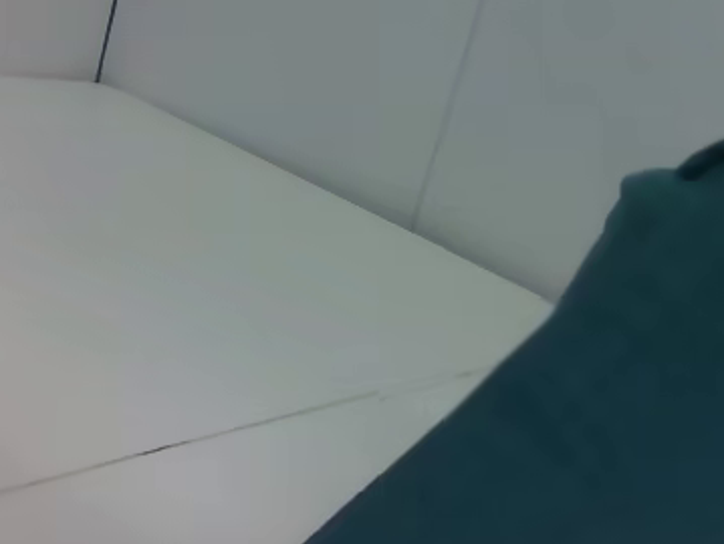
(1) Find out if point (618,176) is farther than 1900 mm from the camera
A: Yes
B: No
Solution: B
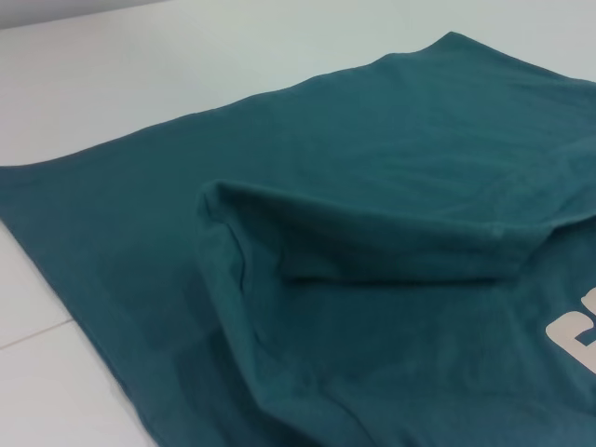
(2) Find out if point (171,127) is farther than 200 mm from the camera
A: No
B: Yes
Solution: B
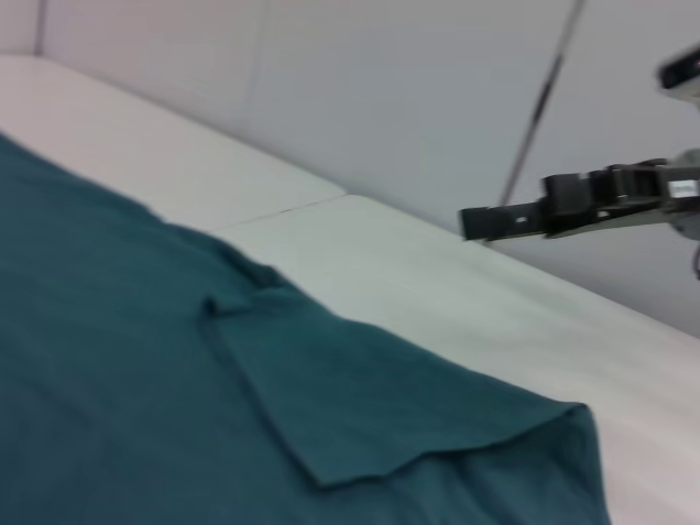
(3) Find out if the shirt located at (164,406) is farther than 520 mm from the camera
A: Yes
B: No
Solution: B
